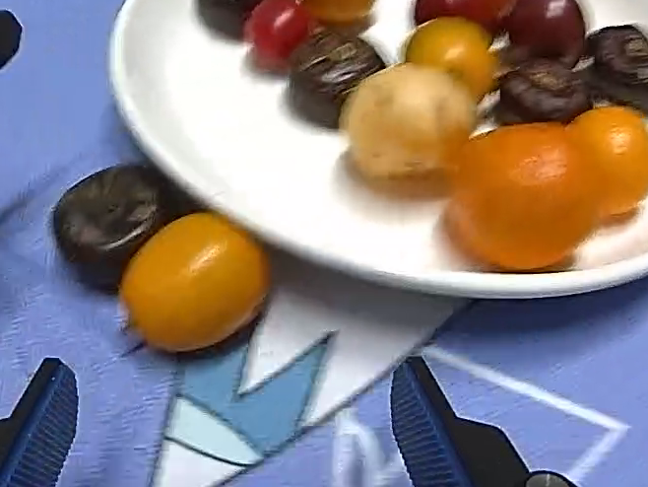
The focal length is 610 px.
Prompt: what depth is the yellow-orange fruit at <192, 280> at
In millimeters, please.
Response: 152

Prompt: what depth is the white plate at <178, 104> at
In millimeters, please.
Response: 221

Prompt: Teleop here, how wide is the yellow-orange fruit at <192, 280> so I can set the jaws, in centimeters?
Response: 3.9

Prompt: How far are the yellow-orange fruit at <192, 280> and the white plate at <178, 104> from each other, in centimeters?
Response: 9.0

